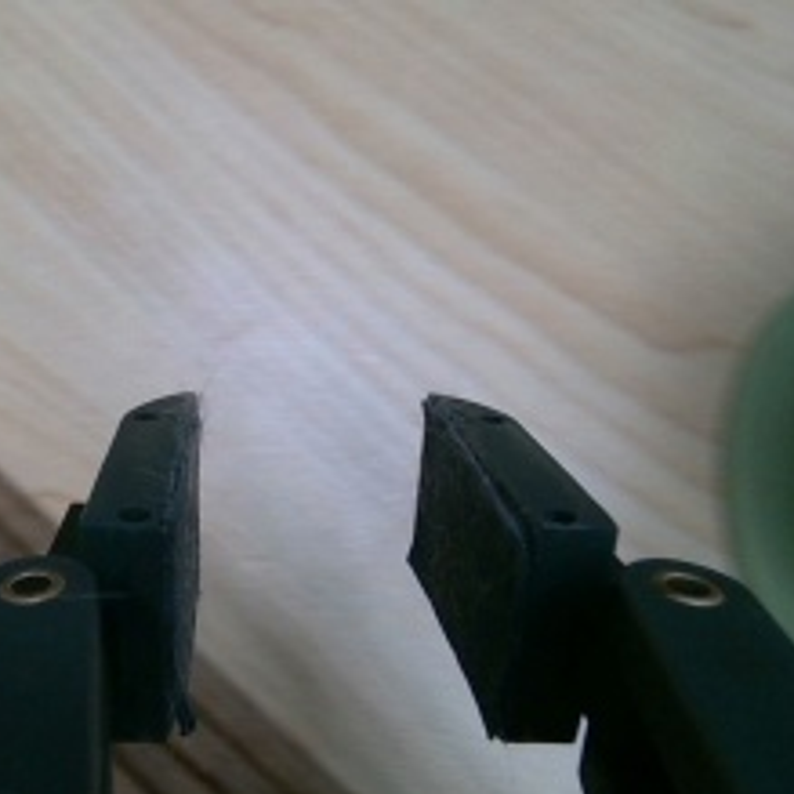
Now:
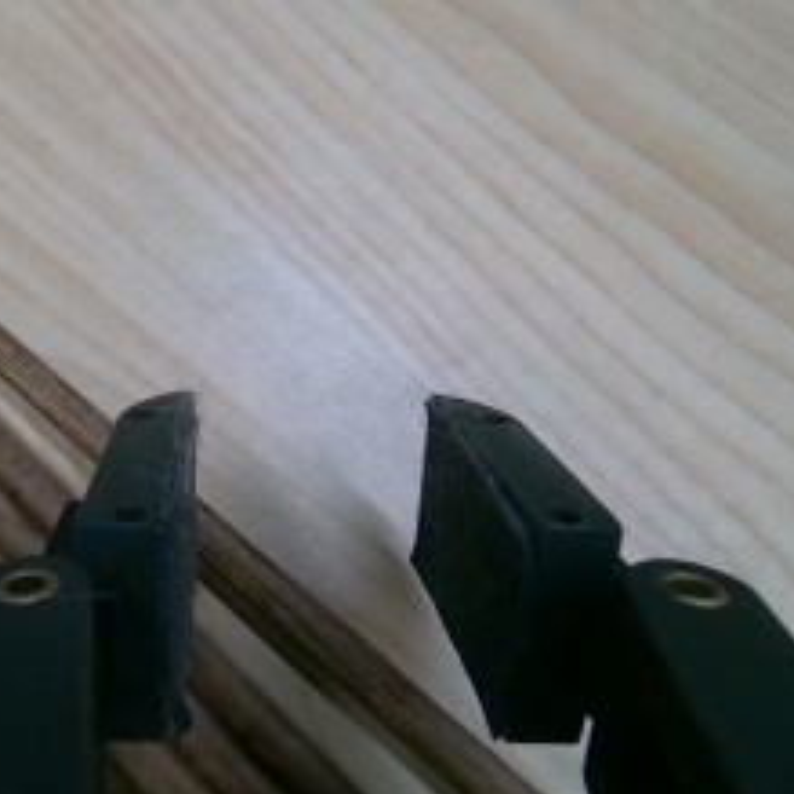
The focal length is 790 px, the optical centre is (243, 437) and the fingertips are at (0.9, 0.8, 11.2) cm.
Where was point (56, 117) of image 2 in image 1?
out of view
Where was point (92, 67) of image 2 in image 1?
out of view
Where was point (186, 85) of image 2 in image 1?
[24, 128]
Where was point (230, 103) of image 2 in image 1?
[59, 142]
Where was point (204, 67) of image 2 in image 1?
[41, 113]
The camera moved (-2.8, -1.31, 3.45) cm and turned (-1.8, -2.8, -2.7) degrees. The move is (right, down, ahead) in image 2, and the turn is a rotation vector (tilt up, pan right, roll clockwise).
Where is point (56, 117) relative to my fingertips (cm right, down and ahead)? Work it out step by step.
Same point in image 1: out of view, so can't triangulate
Depth by eye ≈ 14.6 cm
Right of the camera = (x − centre x) × depth ÷ focal length = (56 − 243) × 14.6 ÷ 790 = -3.5 cm
Down from the camera = (y − centre y) × depth ÷ focal length = (117 − 437) × 14.6 ÷ 790 = -5.9 cm
Offset = (right, down, depth) − fingertips = (-3.5, -5.9, 14.6) − (0.9, 0.8, 11.2) = (-4.4, -6.7, 3.4) cm
Would the fingertips close on that exact spot? no
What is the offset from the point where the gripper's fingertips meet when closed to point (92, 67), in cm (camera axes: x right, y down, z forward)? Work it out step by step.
Same point in image 1: out of view, so can't triangulate
Depth by eye ≈ 15.1 cm
Right of the camera = (x − centre x) × depth ÷ focal length = (92 − 243) × 15.1 ÷ 790 = -2.9 cm
Down from the camera = (y − centre y) × depth ÷ focal length = (67 − 437) × 15.1 ÷ 790 = -7.1 cm
Offset = (right, down, depth) − fingertips = (-2.9, -7.1, 15.1) − (0.9, 0.8, 11.2) = (-3.8, -7.9, 3.9) cm
Would the fingertips close on that exact spot? no
